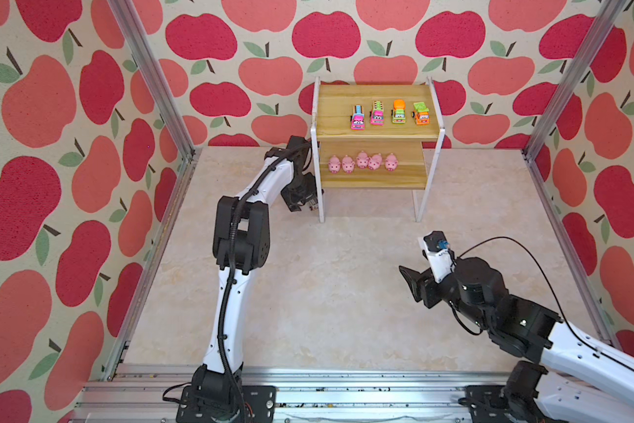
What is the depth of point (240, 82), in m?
1.082
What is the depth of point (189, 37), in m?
0.964
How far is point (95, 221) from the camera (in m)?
0.812
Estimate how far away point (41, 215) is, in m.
0.661
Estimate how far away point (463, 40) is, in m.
0.985
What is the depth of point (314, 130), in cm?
78.3
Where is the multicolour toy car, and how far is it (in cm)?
(421, 113), 80.8 cm
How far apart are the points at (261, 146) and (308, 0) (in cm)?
52.0
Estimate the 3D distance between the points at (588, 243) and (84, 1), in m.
1.353
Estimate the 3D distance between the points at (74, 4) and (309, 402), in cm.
98.7
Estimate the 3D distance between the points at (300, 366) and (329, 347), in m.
0.077
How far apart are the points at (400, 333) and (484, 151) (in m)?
0.693
